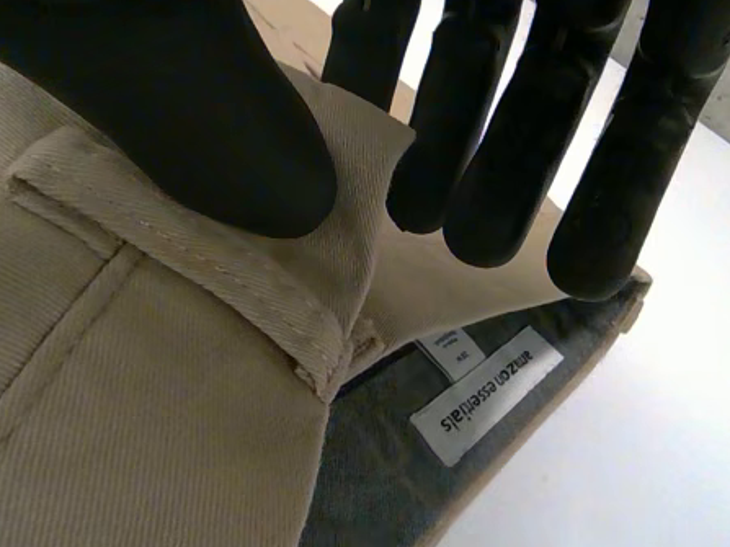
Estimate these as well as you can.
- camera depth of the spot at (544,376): 8 inches
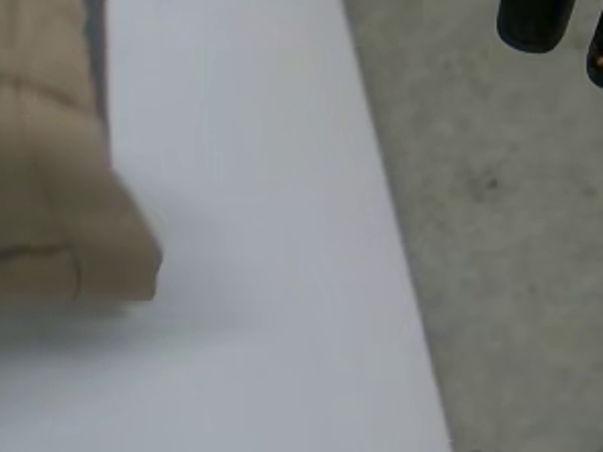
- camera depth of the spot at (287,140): 19 inches
